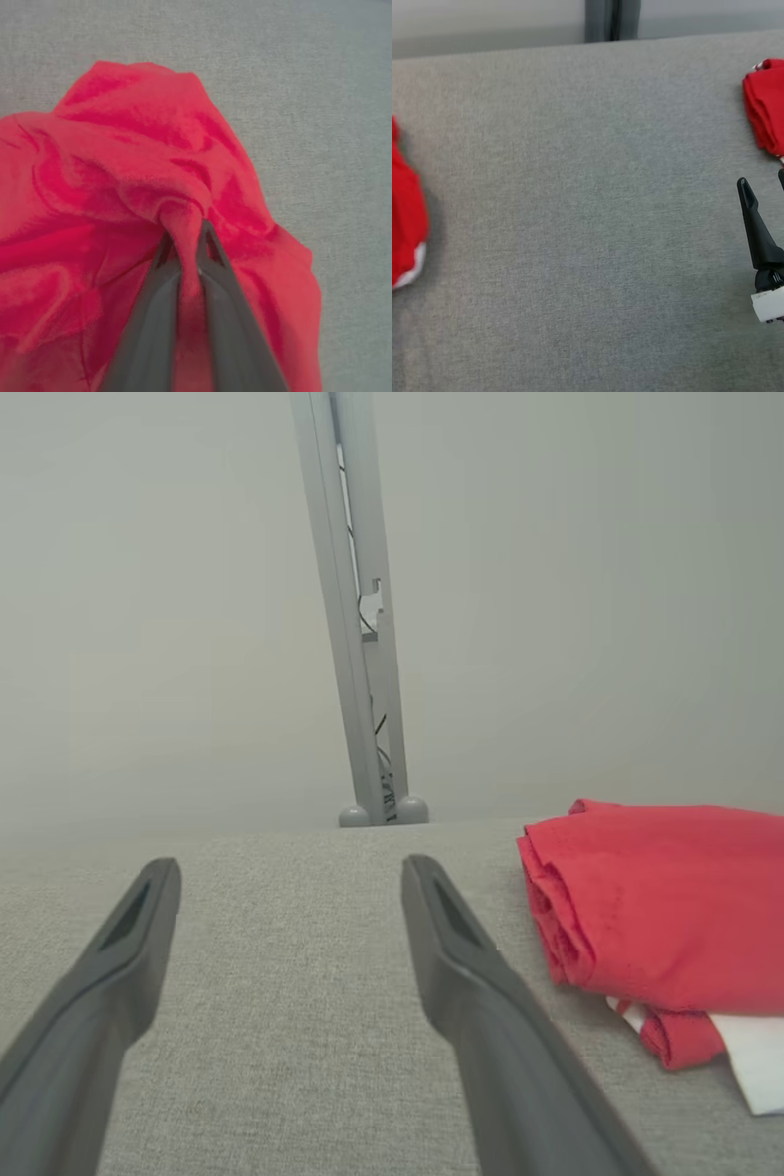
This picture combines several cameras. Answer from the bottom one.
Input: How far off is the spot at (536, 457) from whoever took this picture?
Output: 56 centimeters
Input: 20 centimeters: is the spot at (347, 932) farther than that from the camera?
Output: Yes
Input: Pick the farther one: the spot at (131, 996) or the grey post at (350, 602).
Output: The grey post at (350, 602)
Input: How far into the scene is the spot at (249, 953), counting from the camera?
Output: 27 centimeters
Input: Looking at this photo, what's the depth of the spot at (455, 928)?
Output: 9 centimeters
